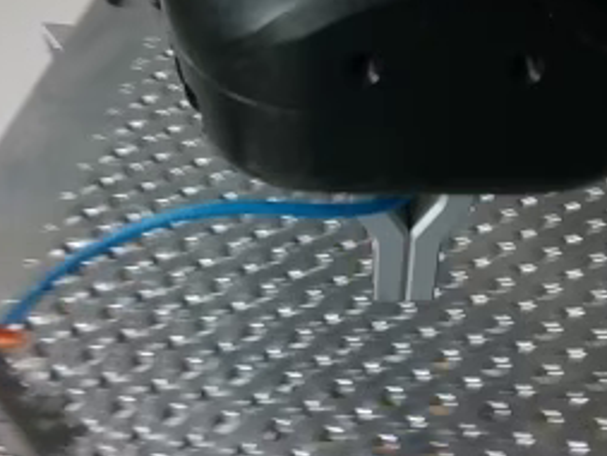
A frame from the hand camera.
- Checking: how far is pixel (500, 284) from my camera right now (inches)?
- 12.3 in.
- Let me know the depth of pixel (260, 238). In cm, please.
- 33.2 cm.
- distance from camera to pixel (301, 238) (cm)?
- 33.3 cm.
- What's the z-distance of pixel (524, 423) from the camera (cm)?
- 27.0 cm.
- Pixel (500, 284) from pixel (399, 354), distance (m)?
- 0.058 m.
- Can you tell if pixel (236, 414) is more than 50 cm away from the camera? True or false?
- False.
